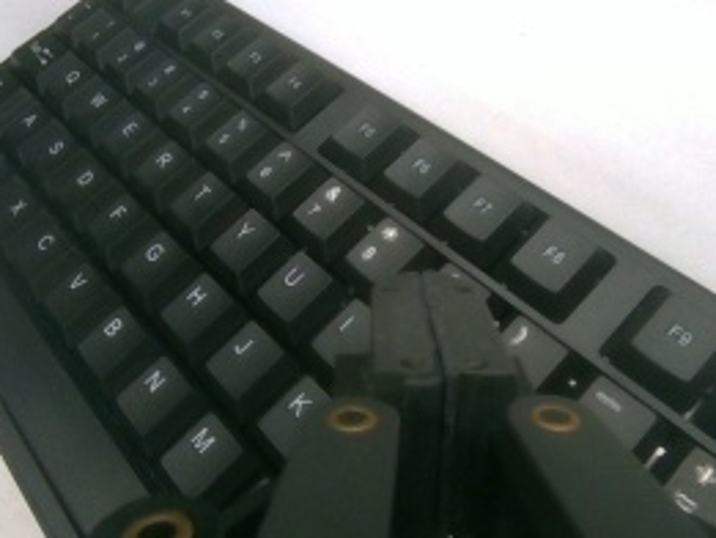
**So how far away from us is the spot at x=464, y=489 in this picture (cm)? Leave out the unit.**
7.8

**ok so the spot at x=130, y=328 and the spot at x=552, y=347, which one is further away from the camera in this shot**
spot at x=130, y=328

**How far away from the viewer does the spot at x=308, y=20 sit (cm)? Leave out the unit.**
21.5

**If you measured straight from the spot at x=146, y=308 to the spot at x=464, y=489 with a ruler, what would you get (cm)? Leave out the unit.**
9.3

